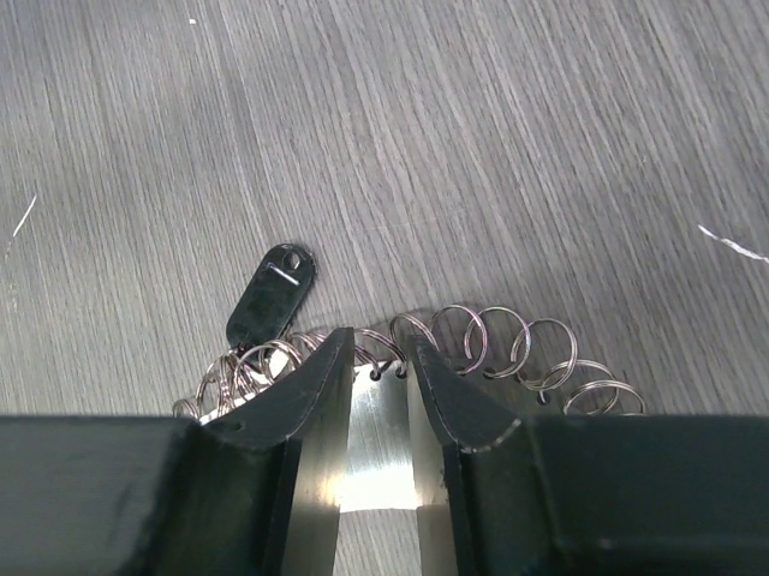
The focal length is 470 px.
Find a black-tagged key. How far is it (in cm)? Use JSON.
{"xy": [279, 287], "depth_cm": 17.6}
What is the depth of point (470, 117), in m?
0.161
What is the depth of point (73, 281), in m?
0.214
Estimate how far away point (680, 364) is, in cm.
13.8
